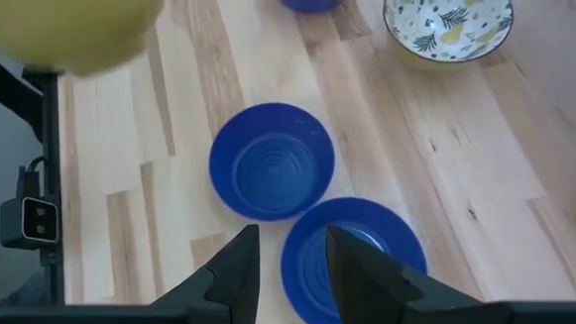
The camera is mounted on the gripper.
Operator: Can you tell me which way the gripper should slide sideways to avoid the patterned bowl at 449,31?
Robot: left
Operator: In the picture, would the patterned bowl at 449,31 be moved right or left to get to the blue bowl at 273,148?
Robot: left
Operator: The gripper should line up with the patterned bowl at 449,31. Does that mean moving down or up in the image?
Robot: up
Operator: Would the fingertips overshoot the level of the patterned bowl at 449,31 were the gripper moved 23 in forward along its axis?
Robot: yes
